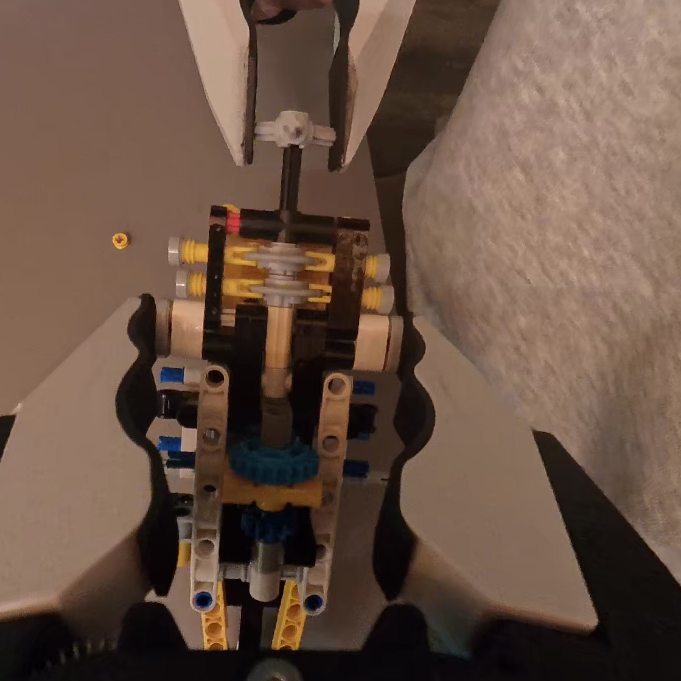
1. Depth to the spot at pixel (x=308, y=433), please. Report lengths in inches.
Close to 5in.
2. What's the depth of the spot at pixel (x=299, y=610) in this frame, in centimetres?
14cm from the camera.
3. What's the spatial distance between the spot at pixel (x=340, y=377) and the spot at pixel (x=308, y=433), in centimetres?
Around 2cm.
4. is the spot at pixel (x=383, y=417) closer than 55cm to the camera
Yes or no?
yes
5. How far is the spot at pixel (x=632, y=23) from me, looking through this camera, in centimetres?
Close to 16cm.
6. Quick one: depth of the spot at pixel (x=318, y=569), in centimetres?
It's 13cm away.
